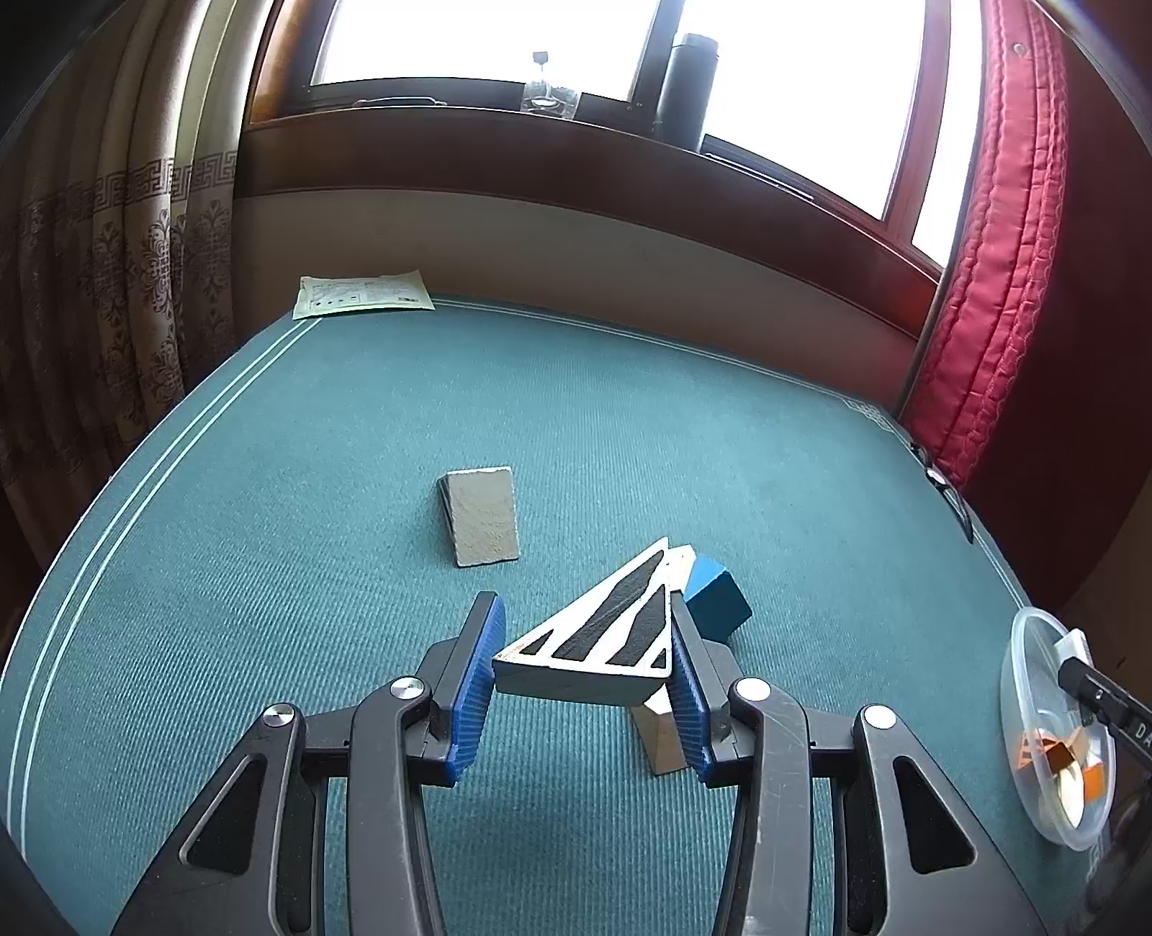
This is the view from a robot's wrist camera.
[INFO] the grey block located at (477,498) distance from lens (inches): 7.8
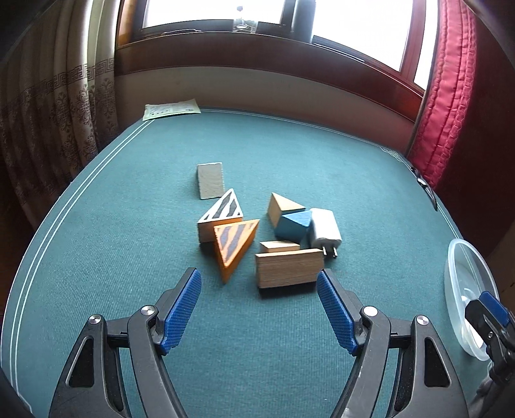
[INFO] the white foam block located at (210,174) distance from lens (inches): 9.1
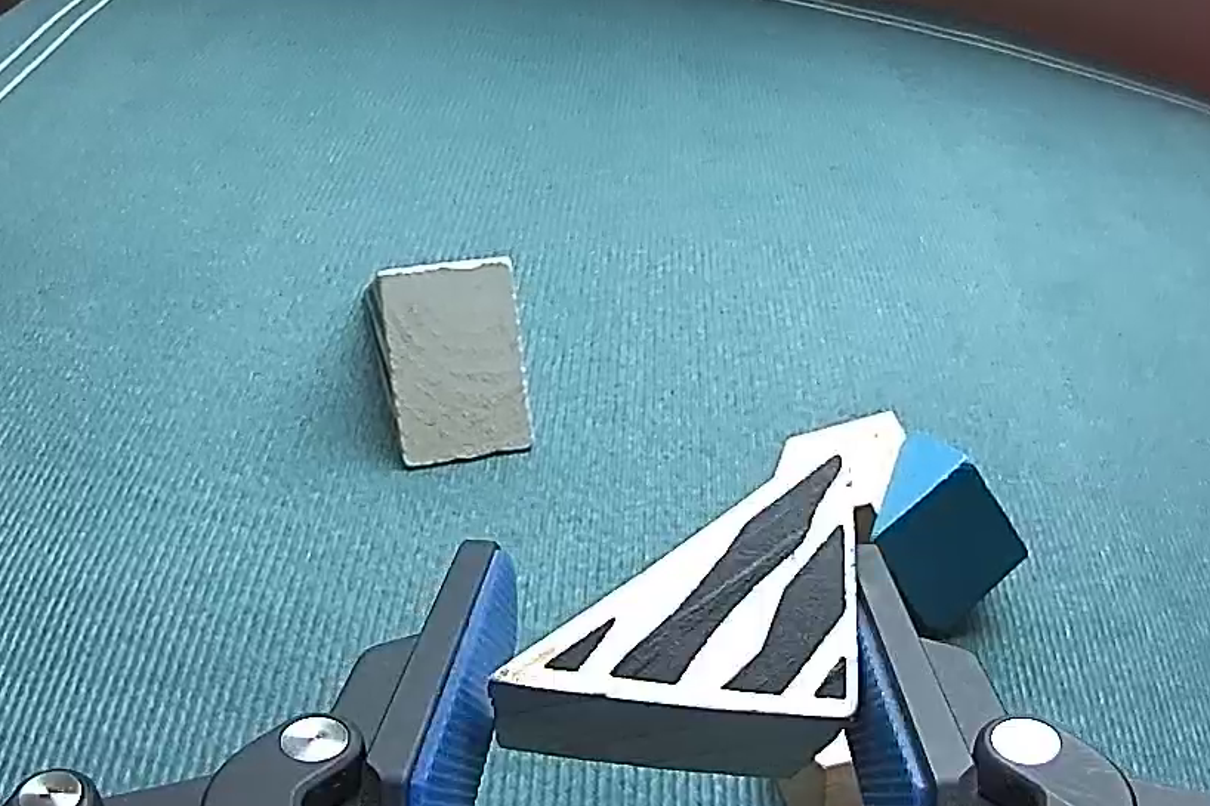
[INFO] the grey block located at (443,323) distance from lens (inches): 7.7
